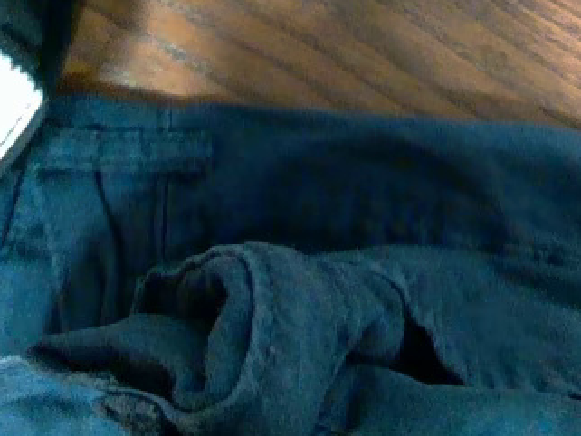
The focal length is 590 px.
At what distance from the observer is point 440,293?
176 millimetres

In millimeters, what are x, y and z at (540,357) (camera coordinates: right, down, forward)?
(74, 42, 180)

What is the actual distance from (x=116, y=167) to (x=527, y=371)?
0.134 metres

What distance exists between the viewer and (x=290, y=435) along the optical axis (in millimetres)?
81

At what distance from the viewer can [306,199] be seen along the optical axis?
6.92 inches

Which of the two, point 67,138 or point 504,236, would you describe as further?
point 504,236

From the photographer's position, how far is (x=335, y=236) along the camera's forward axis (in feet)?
0.585

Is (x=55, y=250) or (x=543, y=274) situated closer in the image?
(x=55, y=250)

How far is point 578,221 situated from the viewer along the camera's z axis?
0.628 ft

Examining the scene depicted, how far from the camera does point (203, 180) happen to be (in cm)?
17.0

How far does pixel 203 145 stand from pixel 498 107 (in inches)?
3.58

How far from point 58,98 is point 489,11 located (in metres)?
0.129

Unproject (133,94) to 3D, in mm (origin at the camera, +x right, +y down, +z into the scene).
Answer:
(-45, -35, 167)

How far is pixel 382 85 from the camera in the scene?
0.178 metres

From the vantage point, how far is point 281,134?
6.79 inches

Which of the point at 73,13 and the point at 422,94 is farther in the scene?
the point at 422,94

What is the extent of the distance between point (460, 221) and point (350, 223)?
0.114ft

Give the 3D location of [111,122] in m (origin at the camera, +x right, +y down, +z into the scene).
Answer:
(-0.051, -0.027, 0.164)

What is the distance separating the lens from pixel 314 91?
0.175 meters

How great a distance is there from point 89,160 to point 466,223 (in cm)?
11.4

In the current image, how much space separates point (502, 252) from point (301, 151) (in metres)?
0.072
